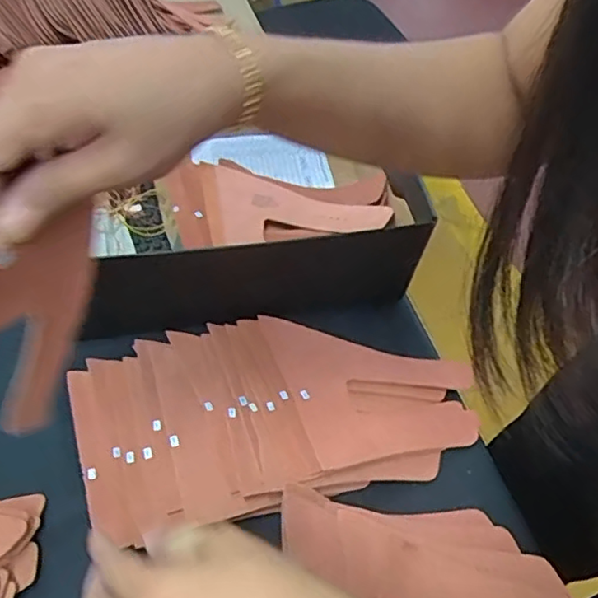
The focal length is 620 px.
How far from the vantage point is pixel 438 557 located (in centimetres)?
43.6

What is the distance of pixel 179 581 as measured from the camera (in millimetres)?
294

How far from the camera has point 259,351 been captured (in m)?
0.53

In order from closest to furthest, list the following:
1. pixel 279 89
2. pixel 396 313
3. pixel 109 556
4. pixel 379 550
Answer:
1. pixel 279 89
2. pixel 109 556
3. pixel 379 550
4. pixel 396 313

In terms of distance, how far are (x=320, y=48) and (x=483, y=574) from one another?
0.36 metres

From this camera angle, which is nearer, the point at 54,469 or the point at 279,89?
the point at 279,89

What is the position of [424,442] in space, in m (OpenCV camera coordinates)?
(0.101, 0.116, 0.497)

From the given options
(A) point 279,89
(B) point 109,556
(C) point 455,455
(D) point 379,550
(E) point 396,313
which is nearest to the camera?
(A) point 279,89

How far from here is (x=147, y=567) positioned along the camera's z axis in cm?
30.6

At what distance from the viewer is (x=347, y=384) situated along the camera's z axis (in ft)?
1.69

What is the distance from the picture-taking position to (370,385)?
1.702 feet

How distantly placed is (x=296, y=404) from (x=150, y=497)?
13.1cm

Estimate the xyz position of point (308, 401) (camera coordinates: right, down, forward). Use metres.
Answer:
(0.008, 0.082, 0.494)

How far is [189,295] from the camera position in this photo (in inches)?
20.19

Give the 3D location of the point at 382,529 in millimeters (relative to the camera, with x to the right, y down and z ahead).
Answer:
(60, 166, 445)

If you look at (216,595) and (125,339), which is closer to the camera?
(216,595)

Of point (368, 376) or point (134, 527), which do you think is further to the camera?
point (368, 376)

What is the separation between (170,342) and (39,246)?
27.4 centimetres

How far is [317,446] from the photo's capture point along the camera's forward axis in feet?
1.54

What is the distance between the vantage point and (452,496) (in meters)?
0.48

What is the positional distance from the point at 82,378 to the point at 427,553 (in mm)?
306

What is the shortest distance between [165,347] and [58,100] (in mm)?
313

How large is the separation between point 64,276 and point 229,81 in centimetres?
12.7
